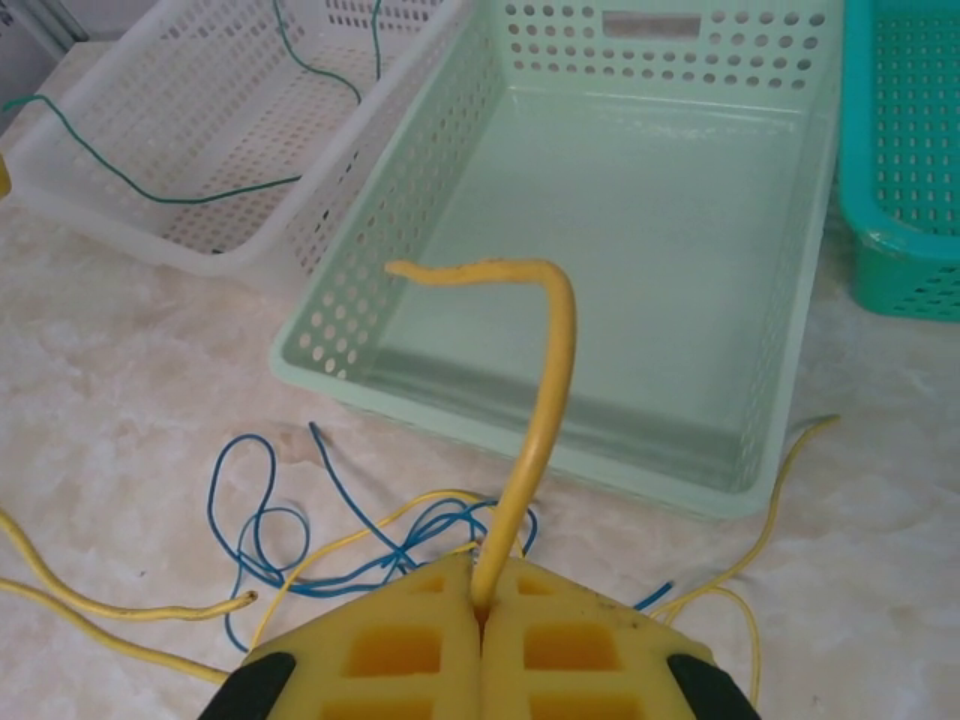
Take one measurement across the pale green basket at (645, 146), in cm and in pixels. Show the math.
Physical size ≈ 25.0 cm
Edge pixels: (368, 183), (815, 266)
Apparent size = √((815 - 368)² + (266 - 183)²) = 455 px
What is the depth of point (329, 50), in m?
0.571
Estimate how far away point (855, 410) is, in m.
0.320
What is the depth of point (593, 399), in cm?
35.2
